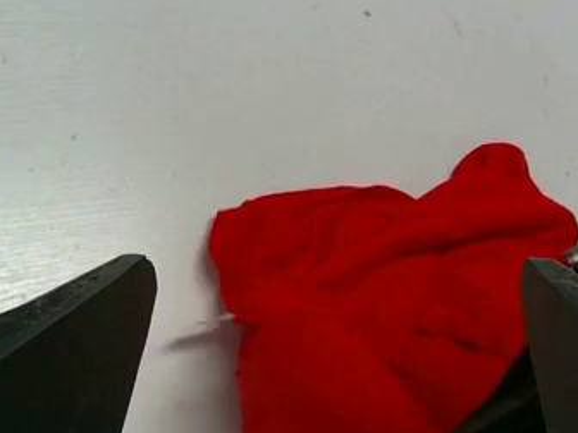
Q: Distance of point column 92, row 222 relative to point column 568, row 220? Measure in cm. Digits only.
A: 42.9
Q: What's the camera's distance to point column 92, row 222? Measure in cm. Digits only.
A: 43.4
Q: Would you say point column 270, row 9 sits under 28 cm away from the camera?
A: no
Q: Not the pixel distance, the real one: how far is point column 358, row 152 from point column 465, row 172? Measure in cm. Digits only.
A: 11.3
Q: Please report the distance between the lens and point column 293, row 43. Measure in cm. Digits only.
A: 55.4
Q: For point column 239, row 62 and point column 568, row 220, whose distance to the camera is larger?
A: point column 568, row 220
